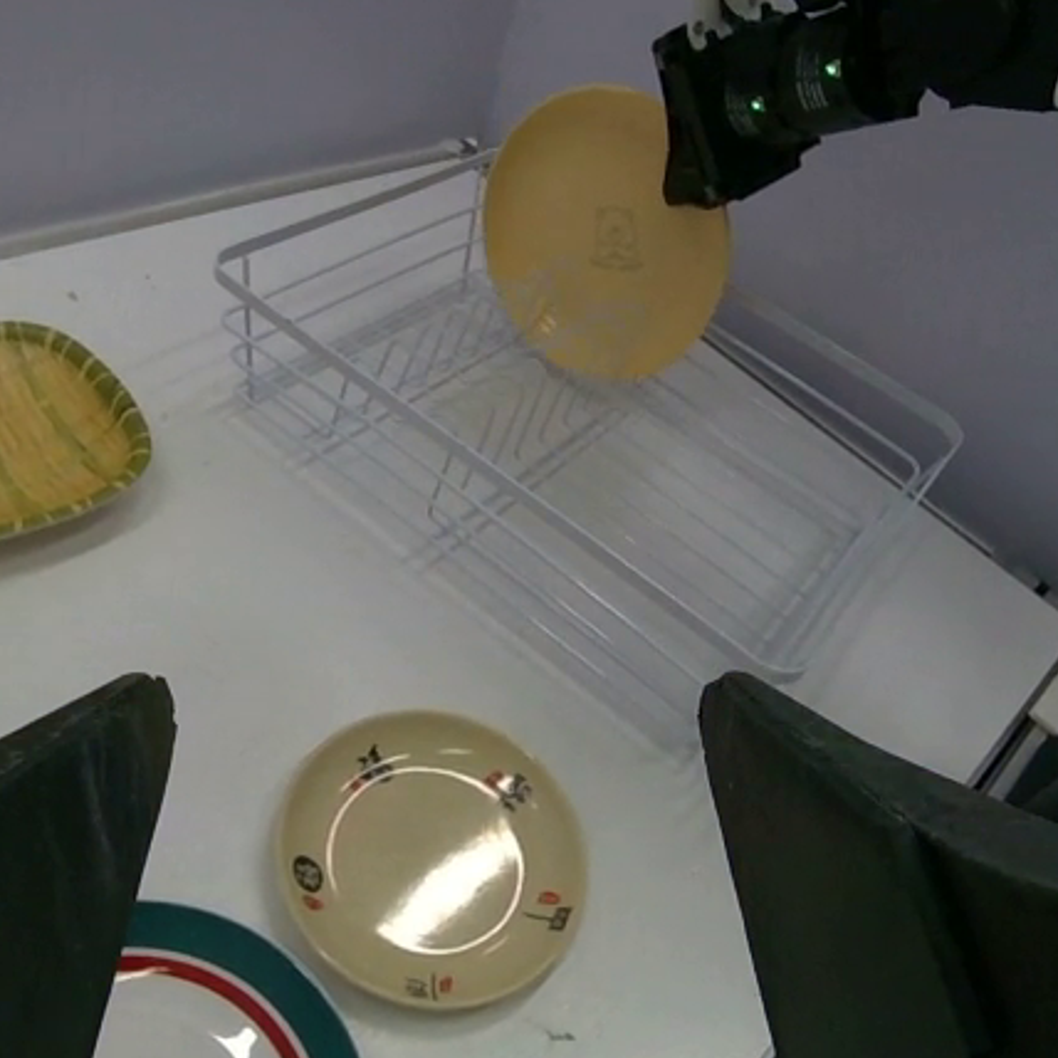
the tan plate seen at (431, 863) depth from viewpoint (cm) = 46.7
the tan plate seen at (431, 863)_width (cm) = 15.1
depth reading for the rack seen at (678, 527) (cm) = 67.5
